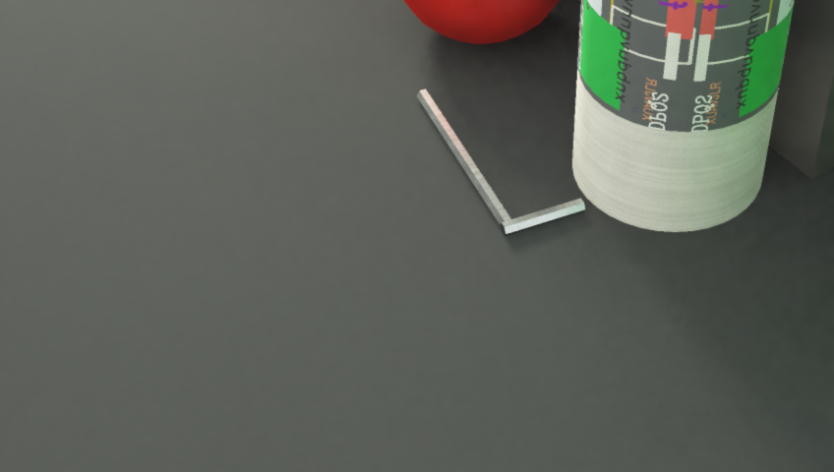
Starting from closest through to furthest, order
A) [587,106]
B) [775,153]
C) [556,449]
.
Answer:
[556,449]
[587,106]
[775,153]

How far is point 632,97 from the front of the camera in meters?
0.427

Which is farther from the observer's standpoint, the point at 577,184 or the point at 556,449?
the point at 577,184

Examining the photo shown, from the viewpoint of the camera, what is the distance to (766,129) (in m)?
0.446

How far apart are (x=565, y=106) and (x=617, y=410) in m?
0.129

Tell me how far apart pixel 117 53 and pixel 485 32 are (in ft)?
0.429

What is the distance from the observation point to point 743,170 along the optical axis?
448 millimetres

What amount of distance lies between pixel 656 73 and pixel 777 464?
11.1 centimetres

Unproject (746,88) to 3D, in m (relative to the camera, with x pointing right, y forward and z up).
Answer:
(0.093, 0.423, 0.042)

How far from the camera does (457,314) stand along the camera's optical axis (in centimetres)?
43.6

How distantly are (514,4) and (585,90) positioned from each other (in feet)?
0.206

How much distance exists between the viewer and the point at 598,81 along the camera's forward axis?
43.5 centimetres

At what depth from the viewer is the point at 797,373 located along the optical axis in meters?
0.416

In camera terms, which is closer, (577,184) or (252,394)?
(252,394)

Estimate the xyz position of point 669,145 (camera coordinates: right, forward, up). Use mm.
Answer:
(73, 433, 26)

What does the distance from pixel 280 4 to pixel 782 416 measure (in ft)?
0.802

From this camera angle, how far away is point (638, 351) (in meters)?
0.424

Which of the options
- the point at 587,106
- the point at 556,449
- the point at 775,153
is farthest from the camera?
the point at 775,153

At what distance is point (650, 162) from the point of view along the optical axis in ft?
1.443

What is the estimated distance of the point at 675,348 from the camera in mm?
424

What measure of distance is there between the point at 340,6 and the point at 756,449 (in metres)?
0.235

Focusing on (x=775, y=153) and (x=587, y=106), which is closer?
(x=587, y=106)

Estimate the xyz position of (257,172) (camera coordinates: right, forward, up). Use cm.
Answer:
(-5.1, 48.2, 2.0)
